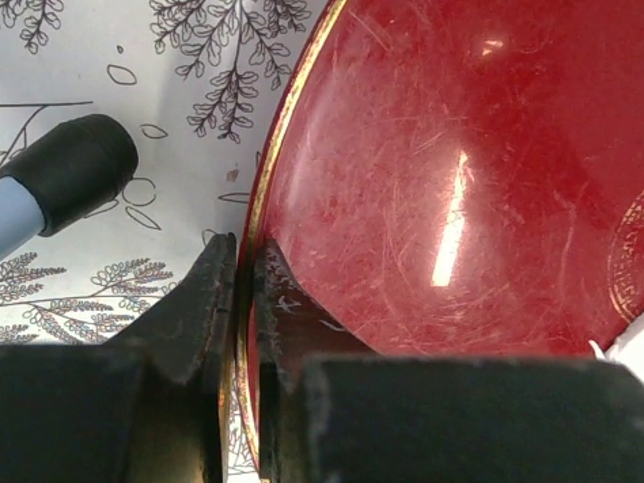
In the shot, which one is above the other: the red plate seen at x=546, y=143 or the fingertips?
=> In the shot, the red plate seen at x=546, y=143 is above the fingertips.
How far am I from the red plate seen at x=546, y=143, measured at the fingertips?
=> Something like 0.084 m.
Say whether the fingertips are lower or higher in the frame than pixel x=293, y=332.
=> The fingertips are higher in the frame.
